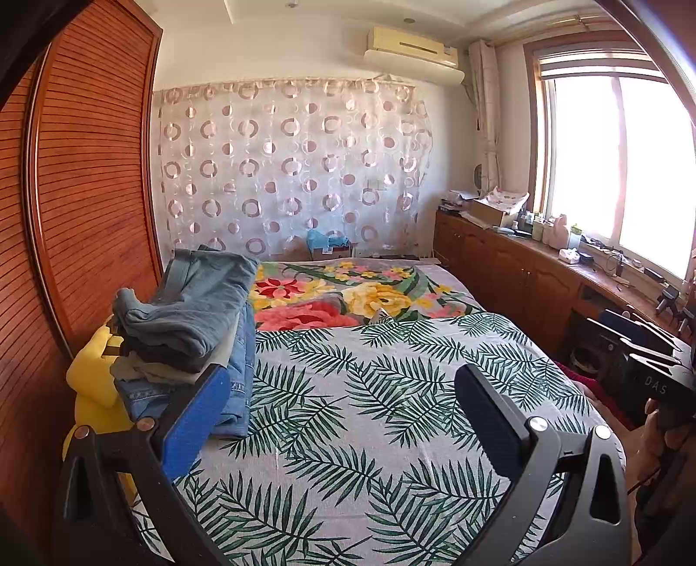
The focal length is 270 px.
The estimated depth of the point at (370, 239) from the camera is 2.10 meters.
The depth of the point at (254, 196) is 1.81 meters.
The actual distance between the point at (492, 109) and the point at (494, 133) is close to 0.21 meters.
In camera coordinates, the point at (492, 109) has a depth of 1.47 meters.
The Euclidean distance from the point at (410, 362) to the point at (370, 239) measures 1.78 meters.
